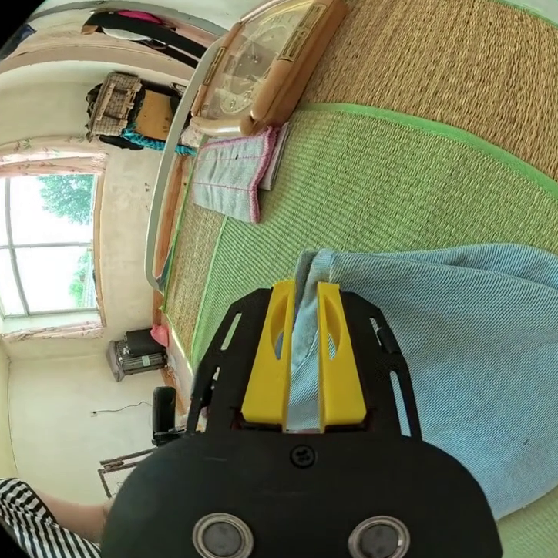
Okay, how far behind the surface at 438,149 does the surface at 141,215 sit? about 258.4 cm
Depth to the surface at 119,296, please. about 318.9 cm
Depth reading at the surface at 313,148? about 27.7 cm
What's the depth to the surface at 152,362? about 366.3 cm
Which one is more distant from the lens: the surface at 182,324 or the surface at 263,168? the surface at 182,324
